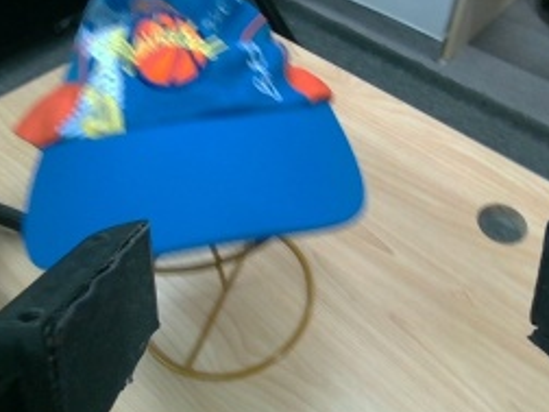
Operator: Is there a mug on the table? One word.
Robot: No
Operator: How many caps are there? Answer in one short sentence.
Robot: There is one cap.
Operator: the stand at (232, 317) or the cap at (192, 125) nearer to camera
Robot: The cap
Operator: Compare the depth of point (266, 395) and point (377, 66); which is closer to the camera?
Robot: Point (266, 395)
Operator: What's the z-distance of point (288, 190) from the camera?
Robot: 195 millimeters
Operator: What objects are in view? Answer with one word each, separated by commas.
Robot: Cap, stand, table, gripper
